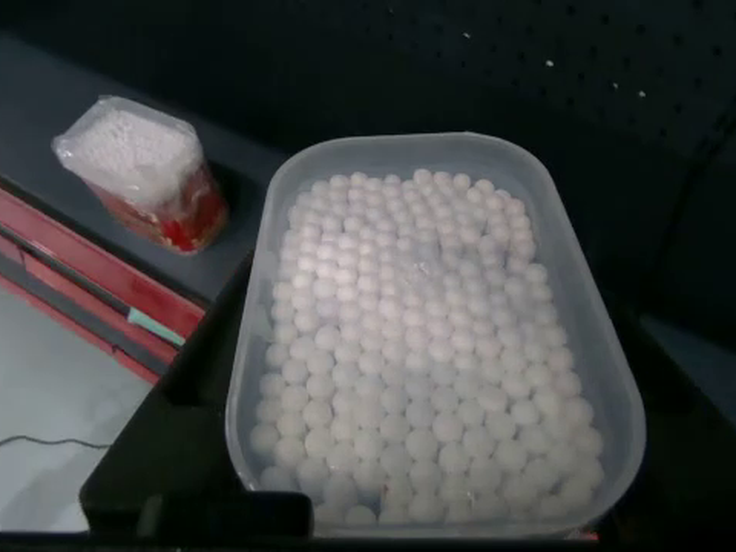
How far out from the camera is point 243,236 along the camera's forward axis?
1.256 ft

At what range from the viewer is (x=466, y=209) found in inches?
4.39

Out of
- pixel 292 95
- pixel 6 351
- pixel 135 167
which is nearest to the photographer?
pixel 135 167

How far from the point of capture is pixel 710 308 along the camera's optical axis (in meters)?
0.329

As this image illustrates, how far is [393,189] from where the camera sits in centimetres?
11.5

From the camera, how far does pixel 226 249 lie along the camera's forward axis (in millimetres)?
378

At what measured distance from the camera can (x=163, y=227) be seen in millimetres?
346

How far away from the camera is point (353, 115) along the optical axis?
441 millimetres

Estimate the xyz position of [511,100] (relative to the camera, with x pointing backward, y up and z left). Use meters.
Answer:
(-0.432, 0.151, -0.123)

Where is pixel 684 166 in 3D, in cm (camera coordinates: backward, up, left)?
(-38.3, 8.4, -24.2)

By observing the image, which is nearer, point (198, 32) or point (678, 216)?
point (678, 216)

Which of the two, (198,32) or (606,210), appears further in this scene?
(198,32)

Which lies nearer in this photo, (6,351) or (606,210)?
(606,210)

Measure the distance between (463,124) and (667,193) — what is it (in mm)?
164

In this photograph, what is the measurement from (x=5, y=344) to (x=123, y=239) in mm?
1233

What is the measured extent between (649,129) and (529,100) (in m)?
0.097

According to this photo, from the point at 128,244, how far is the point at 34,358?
3.842ft

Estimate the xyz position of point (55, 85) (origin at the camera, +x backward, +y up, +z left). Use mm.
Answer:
(-493, 189, 310)

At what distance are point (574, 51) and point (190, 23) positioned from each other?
1.254 ft

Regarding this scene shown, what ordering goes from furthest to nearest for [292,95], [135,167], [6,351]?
1. [6,351]
2. [292,95]
3. [135,167]

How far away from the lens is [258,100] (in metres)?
0.459

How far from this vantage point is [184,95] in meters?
0.470

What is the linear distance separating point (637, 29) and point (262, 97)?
306mm
